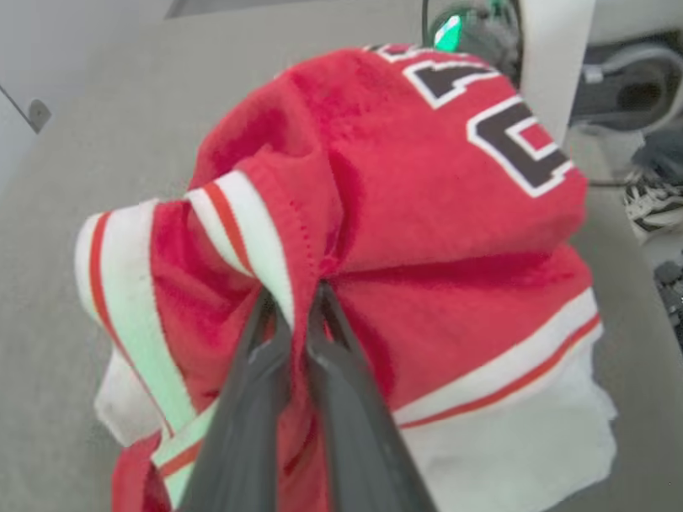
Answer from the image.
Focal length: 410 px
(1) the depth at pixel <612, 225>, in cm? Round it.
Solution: 29 cm
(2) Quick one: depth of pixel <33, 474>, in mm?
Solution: 197 mm
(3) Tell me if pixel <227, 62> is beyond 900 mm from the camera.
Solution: no
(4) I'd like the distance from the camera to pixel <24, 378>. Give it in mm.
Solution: 224 mm
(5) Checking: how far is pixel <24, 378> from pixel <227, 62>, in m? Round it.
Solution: 0.32 m
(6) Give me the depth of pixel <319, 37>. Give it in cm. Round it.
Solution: 40 cm
